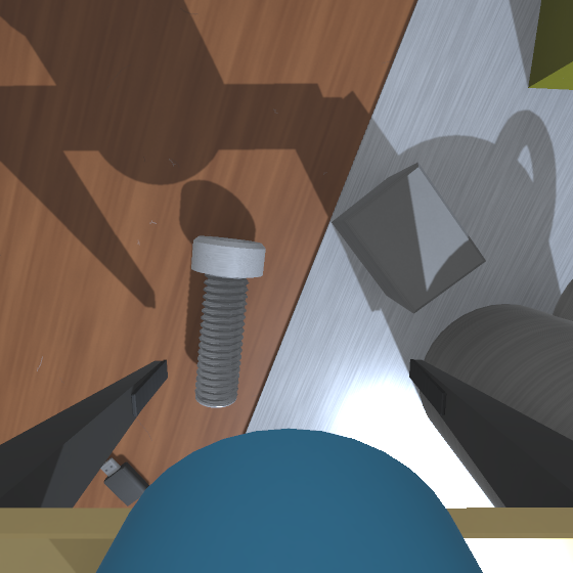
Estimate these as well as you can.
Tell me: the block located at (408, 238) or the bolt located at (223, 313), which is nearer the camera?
The block

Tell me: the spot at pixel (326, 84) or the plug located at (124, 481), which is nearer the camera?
The spot at pixel (326, 84)

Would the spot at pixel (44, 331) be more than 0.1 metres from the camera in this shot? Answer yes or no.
Yes

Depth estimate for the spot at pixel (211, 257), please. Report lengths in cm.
13.1 centimetres

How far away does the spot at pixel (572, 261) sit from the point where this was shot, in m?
0.159 metres

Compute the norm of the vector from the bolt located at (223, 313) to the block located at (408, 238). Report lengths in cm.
7.9 centimetres

